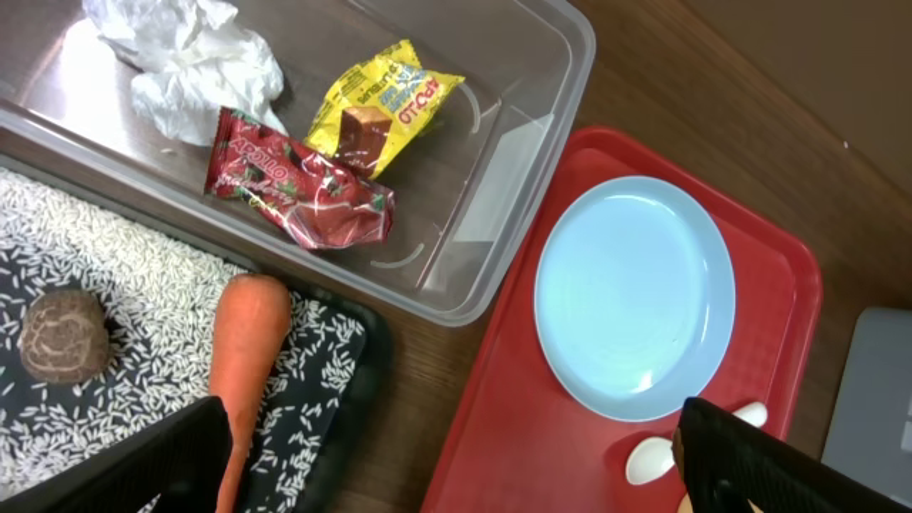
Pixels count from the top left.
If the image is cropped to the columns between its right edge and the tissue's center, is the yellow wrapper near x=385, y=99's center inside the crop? yes
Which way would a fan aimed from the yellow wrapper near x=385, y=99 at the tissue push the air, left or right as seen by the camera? left
